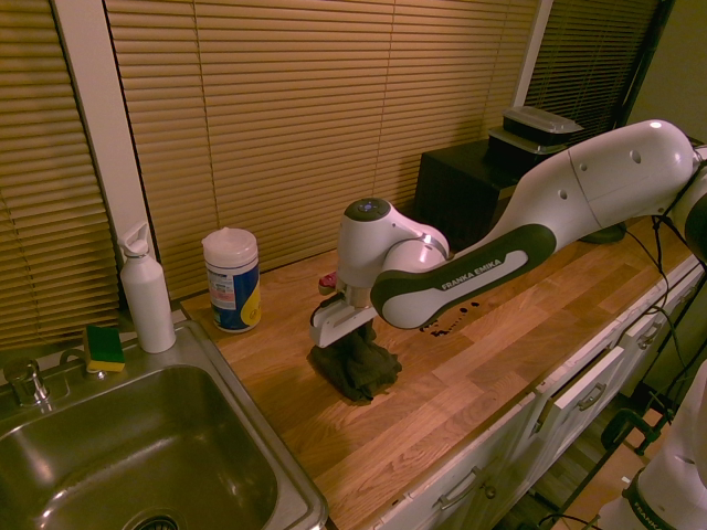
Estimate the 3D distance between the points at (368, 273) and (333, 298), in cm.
8.2
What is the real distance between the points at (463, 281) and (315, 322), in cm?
28.3
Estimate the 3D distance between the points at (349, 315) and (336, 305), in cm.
3.9
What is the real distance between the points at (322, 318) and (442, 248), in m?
0.232
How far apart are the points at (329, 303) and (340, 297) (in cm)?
2.3
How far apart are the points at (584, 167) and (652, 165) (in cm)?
6.5
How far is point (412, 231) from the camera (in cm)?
66.8
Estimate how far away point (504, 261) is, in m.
0.546
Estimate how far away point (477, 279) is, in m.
0.568
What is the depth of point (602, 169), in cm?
50.1
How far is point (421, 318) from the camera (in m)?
0.613
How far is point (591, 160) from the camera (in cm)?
51.0
